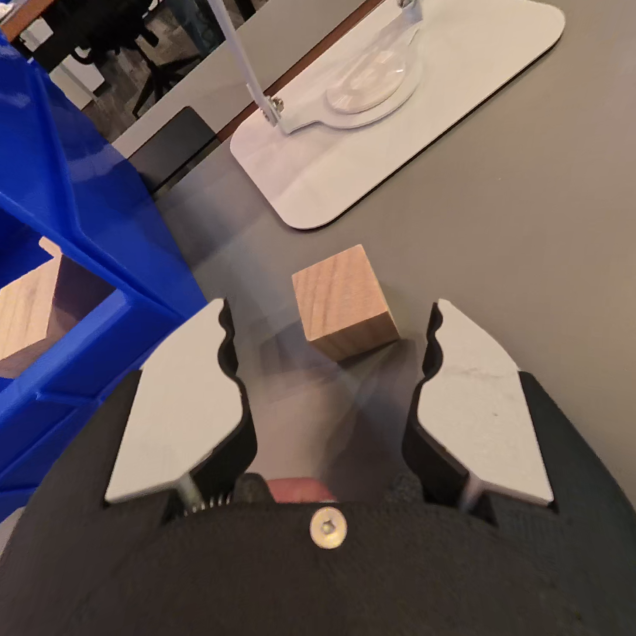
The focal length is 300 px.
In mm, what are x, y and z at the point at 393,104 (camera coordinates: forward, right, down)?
(211, 54, -152)

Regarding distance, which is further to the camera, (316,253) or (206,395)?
(316,253)

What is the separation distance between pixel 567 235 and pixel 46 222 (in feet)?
0.715

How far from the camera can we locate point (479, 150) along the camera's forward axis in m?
0.179

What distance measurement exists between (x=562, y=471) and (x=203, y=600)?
0.069 meters

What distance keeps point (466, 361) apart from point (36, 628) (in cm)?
9.9

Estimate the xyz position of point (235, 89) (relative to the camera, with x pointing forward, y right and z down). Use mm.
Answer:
(327, -87, -245)

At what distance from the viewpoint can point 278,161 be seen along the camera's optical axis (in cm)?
24.5

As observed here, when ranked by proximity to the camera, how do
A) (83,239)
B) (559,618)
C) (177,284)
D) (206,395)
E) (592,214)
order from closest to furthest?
(559,618) → (206,395) → (83,239) → (592,214) → (177,284)

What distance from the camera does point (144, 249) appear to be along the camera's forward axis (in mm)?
173

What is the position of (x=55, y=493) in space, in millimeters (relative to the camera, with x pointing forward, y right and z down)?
(59, -50, 34)

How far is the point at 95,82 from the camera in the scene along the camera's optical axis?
9.484 ft

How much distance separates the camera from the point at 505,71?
18.9 centimetres

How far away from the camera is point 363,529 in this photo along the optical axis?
4.8 centimetres

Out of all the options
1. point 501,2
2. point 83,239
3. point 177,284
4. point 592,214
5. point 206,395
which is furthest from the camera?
point 501,2

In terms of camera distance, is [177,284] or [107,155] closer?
[177,284]

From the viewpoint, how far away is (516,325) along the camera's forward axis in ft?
0.447

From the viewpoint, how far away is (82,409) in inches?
6.11

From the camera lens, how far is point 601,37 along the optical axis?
0.174m

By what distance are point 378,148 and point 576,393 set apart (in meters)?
0.186

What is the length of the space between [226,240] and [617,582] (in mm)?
252

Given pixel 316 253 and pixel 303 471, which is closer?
pixel 303 471

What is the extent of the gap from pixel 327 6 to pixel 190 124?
18.9cm
